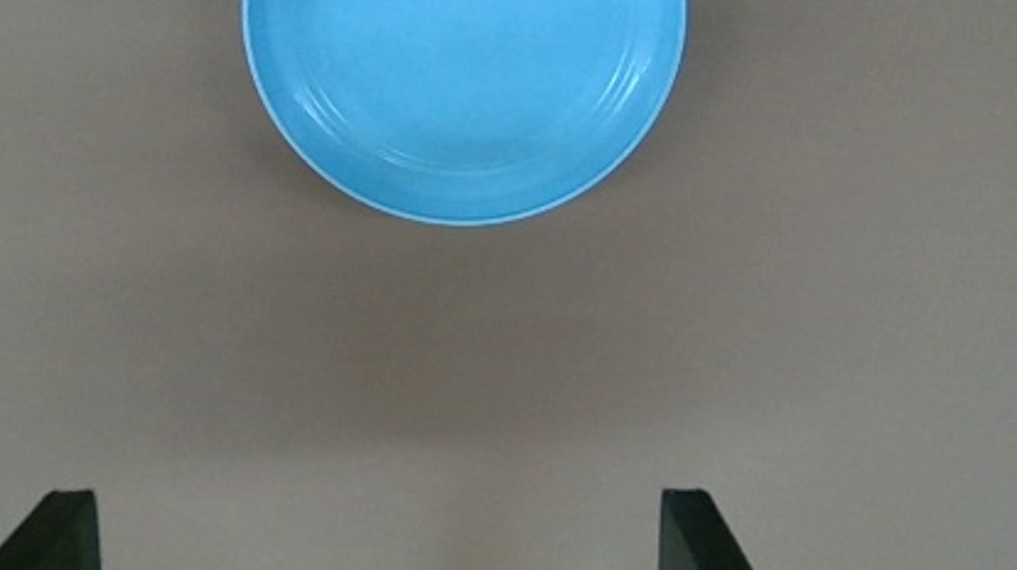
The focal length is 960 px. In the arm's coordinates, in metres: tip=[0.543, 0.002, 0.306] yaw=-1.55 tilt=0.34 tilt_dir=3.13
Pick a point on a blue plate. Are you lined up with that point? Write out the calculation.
Blue plate: at (465, 8)
Going straight down, the gripper lands at: (425, 14)
Gap right in the image ≈ 0.018 m
Gap up in the image ≈ 0.003 m
Image right, in the arm's axes = (cos(yaw), sin(yaw)) = (cos(-1.55), sin(-1.55)) = (0.021, -1.000)
Image up, in the arm's axes = (-sin(yaw), cos(yaw)) = (1.000, 0.021)
Move = gap right × image right + gap up × image up = 0.018 × (0.021, -1.000) + 0.003 × (1.000, 0.021) = (0.003, -0.018) m
Goal = tip + move = (0.543, 0.002) + (0.003, -0.018) = (0.546, -0.016) m
Length of the move = √(0.003² + (-0.018)²) = 0.018 m
Lined up (within 0.02 m)? 0.018 < 0.02, so yes
